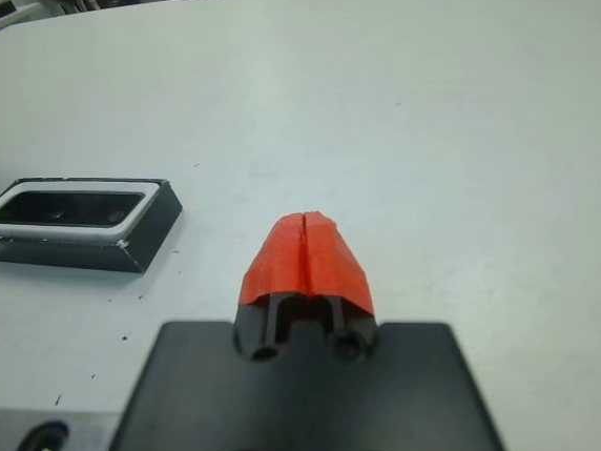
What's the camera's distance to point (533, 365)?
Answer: About 99 millimetres.
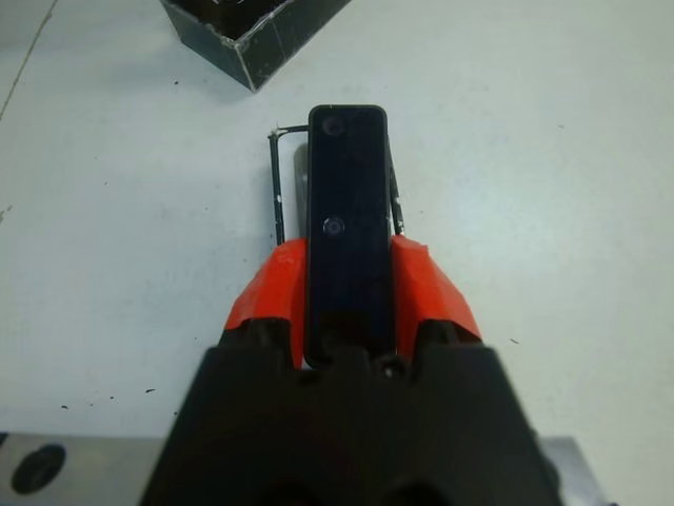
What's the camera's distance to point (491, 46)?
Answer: About 153 millimetres.
